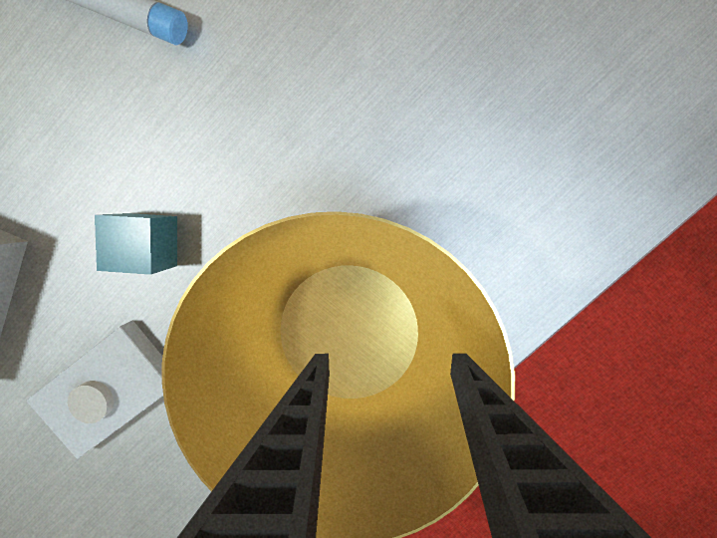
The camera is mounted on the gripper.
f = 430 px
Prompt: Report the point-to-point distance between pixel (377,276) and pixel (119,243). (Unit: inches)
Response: 5

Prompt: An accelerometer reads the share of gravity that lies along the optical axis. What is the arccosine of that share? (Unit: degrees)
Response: 10

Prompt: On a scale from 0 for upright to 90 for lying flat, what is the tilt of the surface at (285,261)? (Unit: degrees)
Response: 24

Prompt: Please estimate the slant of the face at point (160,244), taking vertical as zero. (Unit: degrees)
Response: 0

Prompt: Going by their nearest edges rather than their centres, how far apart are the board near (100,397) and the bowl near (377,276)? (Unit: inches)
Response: 2

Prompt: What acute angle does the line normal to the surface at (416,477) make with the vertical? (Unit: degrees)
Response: 69

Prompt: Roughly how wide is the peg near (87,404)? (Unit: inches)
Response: 1

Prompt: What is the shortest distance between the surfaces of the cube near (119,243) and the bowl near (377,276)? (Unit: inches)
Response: 2

